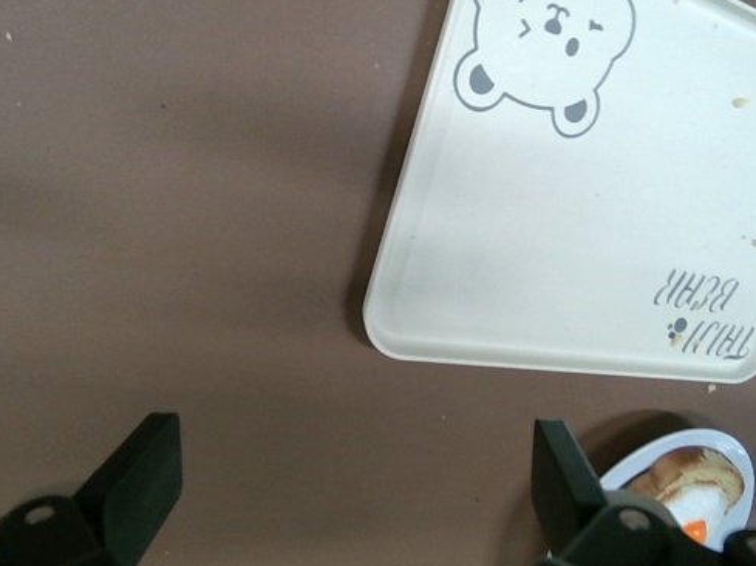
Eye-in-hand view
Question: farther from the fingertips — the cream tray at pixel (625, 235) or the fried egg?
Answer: fried egg

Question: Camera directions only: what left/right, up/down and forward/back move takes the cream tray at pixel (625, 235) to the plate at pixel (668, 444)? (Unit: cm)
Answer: right 5.0, down 16.0, forward 4.1

